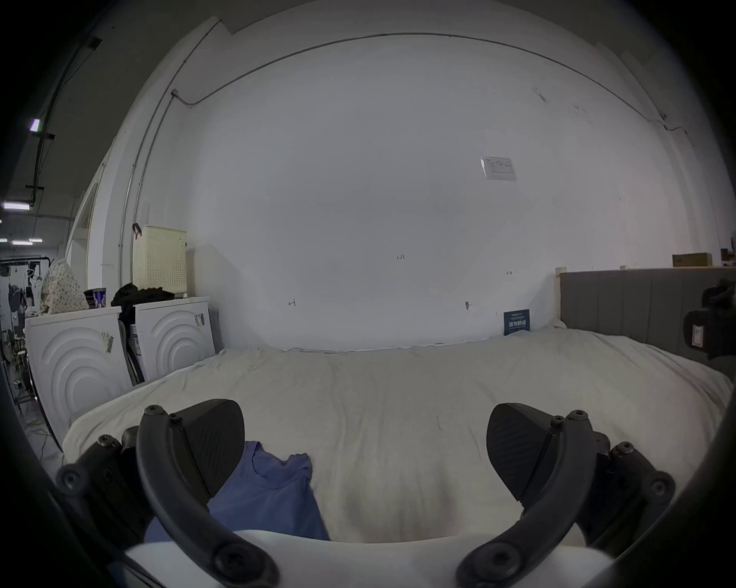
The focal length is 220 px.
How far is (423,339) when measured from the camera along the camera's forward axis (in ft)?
3.697

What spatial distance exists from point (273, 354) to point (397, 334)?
65.7cm

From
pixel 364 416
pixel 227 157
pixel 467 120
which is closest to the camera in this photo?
pixel 364 416

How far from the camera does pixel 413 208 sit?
1.100 meters

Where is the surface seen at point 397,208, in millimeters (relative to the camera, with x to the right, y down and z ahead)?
(158, -469, 1110)

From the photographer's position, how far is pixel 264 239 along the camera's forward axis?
1.225 metres

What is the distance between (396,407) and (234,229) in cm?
143.8

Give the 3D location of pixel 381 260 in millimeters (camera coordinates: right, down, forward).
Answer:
(69, -181, 1136)

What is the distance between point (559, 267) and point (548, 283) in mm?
124

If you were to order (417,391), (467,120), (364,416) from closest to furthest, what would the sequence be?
(364,416) < (417,391) < (467,120)

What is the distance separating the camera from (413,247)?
1.112 m

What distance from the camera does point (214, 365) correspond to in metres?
0.829

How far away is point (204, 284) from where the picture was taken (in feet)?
4.319

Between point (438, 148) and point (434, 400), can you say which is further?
point (438, 148)

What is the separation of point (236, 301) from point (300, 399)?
101.6 cm

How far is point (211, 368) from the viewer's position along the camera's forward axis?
0.782m

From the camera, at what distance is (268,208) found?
1.211m

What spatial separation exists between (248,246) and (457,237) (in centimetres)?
125.5

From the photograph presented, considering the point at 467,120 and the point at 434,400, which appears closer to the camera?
the point at 434,400

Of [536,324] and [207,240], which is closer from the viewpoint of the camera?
[536,324]

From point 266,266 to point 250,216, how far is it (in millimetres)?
374

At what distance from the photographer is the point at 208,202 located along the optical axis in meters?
1.283

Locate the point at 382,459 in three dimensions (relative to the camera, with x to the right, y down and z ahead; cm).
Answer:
(2.5, 29.9, 32.4)
